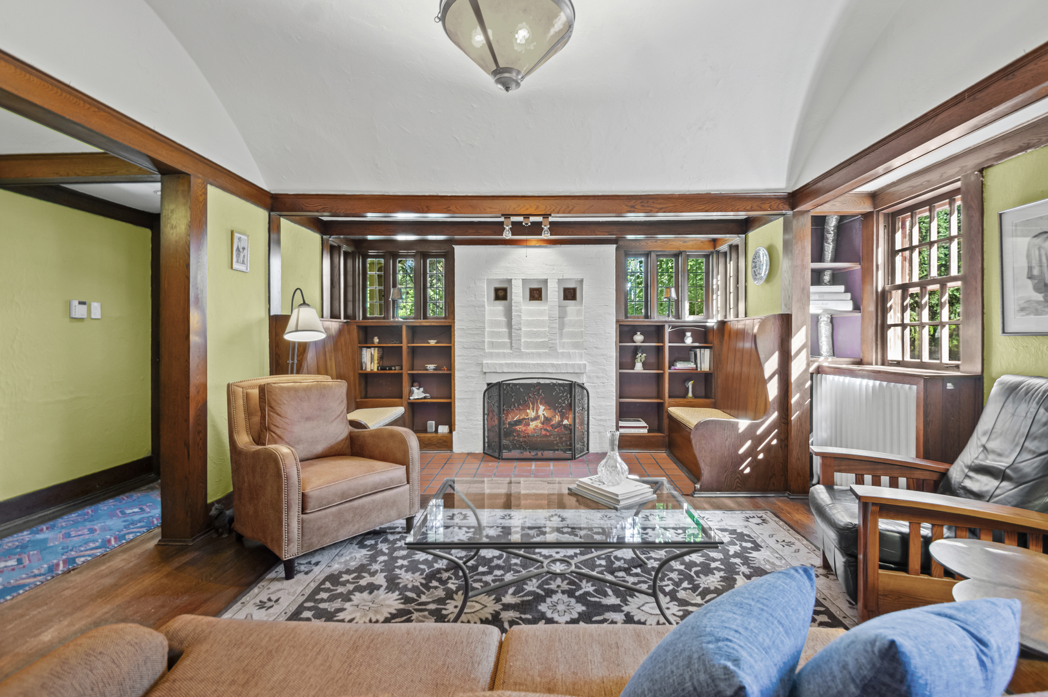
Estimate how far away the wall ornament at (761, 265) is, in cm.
376.0
